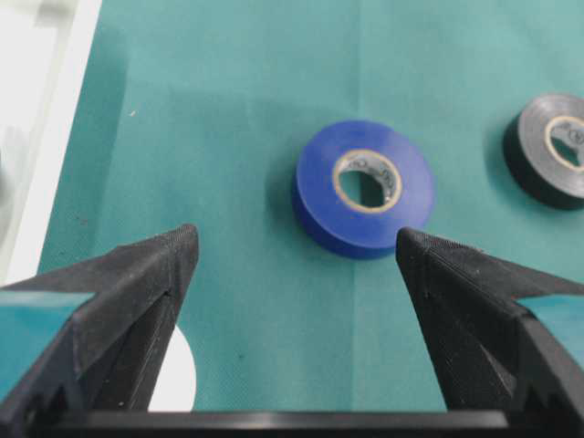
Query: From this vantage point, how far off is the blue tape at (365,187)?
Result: About 325 millimetres
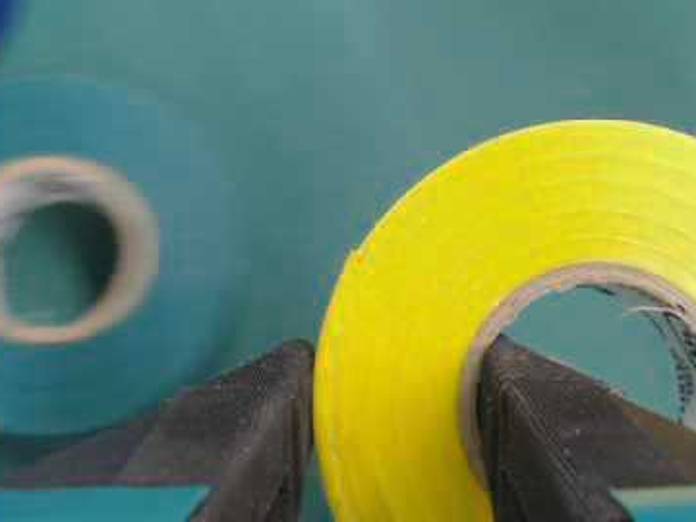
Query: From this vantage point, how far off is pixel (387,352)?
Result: About 152 millimetres
